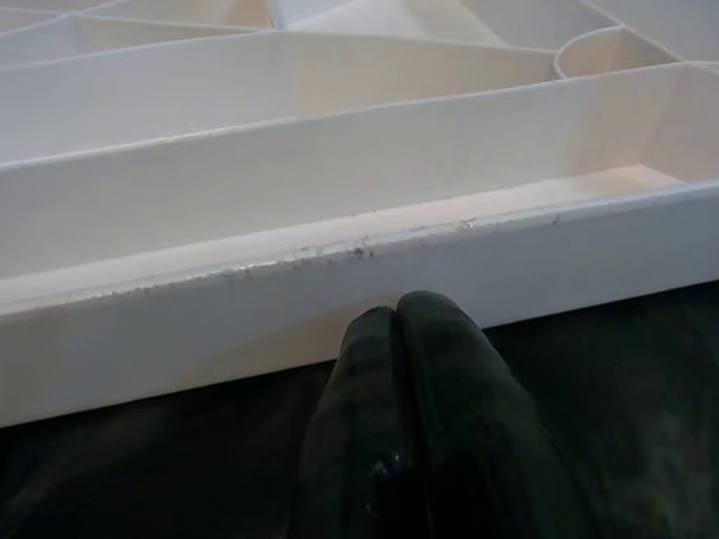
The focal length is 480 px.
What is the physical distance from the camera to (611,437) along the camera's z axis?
10.2 centimetres

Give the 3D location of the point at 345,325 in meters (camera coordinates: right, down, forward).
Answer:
(-0.003, 0.011, 0.098)

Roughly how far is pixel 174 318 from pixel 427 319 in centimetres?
4.4

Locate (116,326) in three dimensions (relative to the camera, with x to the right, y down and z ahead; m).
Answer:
(-0.042, 0.010, 0.083)

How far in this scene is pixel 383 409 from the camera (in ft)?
0.203

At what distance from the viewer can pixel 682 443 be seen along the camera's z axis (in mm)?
100

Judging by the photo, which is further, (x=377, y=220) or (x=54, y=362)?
(x=377, y=220)

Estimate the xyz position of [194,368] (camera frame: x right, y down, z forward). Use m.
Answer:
(-0.034, 0.020, 0.098)

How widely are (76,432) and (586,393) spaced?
0.362 feet

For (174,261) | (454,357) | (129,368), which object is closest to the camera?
(454,357)

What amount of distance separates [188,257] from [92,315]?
5.3 cm

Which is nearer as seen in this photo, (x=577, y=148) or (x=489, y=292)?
(x=489, y=292)

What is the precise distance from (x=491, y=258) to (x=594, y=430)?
0.149 feet

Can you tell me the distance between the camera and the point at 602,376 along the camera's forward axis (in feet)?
0.359

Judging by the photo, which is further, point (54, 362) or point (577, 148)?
point (577, 148)

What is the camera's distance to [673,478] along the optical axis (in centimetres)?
9.6

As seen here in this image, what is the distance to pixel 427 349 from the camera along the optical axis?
0.071 meters

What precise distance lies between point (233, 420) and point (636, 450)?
0.084m

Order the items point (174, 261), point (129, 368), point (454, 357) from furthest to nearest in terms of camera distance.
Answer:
point (174, 261)
point (129, 368)
point (454, 357)

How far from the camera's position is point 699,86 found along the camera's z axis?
137 millimetres

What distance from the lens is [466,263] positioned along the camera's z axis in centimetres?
9.2

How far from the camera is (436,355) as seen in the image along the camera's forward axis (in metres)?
0.069
